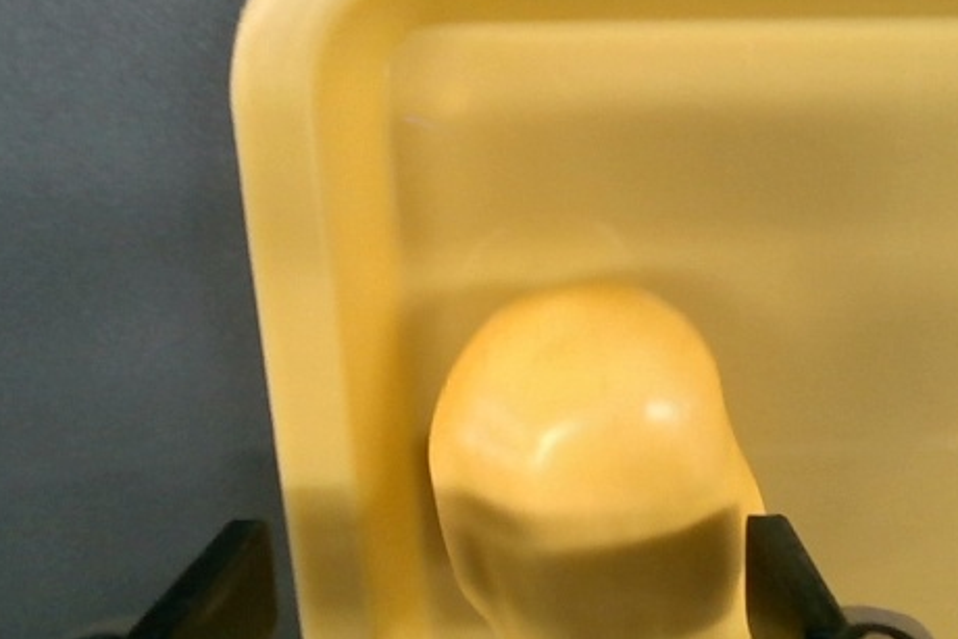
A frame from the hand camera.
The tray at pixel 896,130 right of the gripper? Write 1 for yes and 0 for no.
1
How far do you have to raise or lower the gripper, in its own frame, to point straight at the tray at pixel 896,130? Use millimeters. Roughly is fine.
Up by 91 mm.
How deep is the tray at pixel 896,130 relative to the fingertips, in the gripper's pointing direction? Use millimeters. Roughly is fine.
~29 mm.
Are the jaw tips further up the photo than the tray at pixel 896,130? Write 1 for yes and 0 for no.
0.
